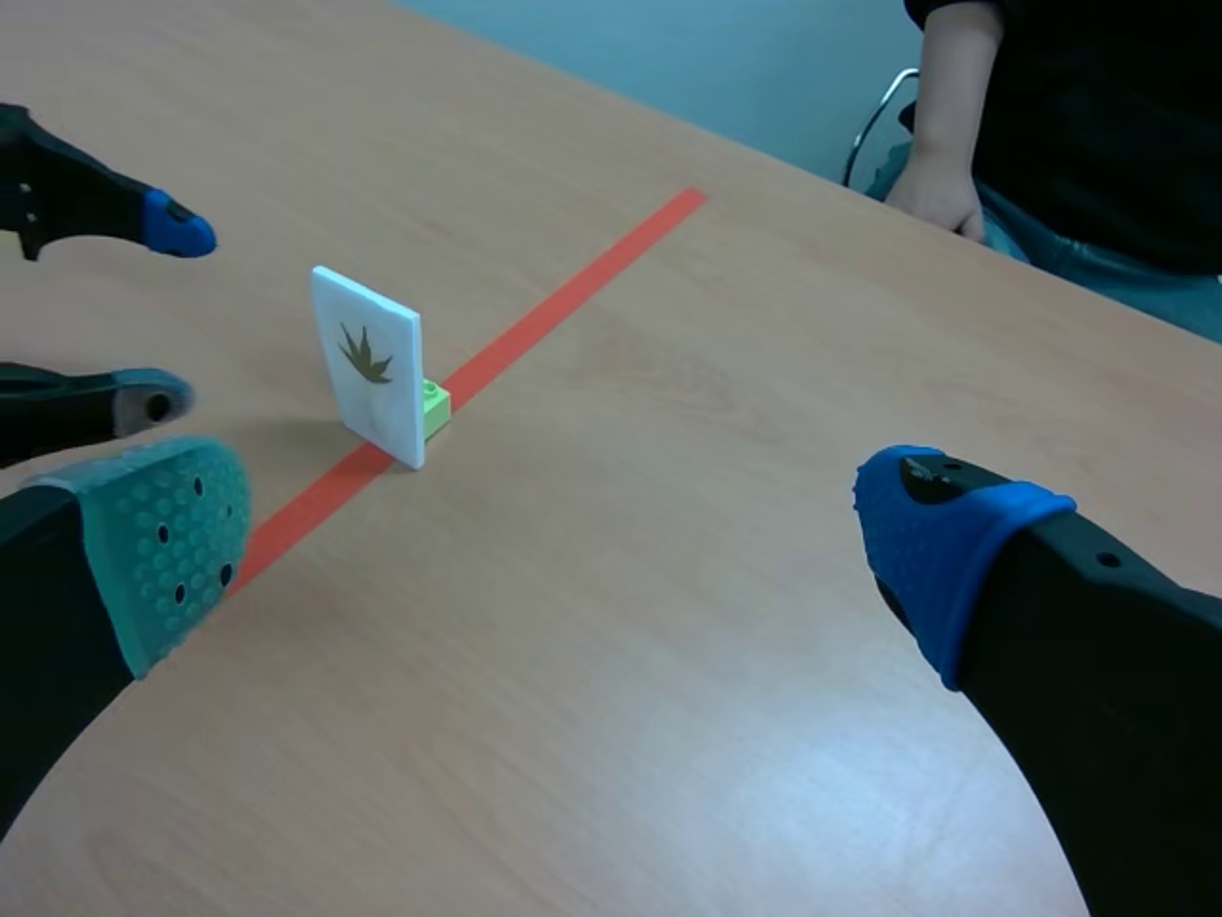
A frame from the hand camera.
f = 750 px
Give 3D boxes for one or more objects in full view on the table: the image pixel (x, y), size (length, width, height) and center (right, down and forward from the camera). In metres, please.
1. white card: [369, 341], [0.054, 0.012, 0.099], [-0.108, -0.034, 0.347] m

